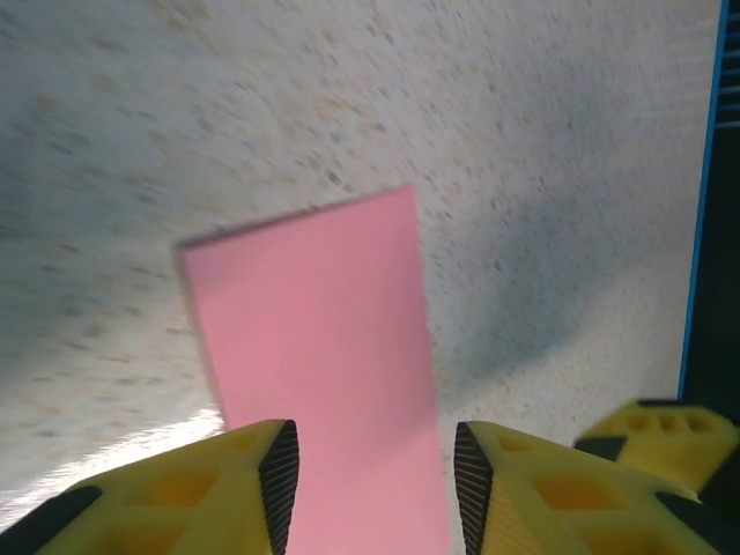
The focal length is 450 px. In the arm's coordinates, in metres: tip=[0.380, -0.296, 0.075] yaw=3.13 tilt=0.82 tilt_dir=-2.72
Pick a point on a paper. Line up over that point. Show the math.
Paper: pixel (312, 335)
Where the gripper would land: (235, 365)
Gap right in the picture: about 0.029 m
Gap up in the picture: about 0.003 m
Picture right, in the arm's axes = (cos(yaw), sin(yaw)) = (cos(3.13), sin(3.13)) = (-1.000, 0.012)
Picture up, in the arm's axes = (-sin(yaw), cos(yaw)) = (-0.012, -1.000)
Move = gap right * picture right + gap up * picture up = 0.029 * (-1.000, 0.012) + 0.003 * (-0.012, -1.000) = (-0.029, -0.003) m
New position = tip + move = (0.380, -0.296) + (-0.029, -0.003) = (0.351, -0.299) m
Distance to move = sqrt((-0.029)^2 + (-0.003)^2) = 0.029 m
Lined up already (within 0.02 m)? 0.029 >= 0.02, so no
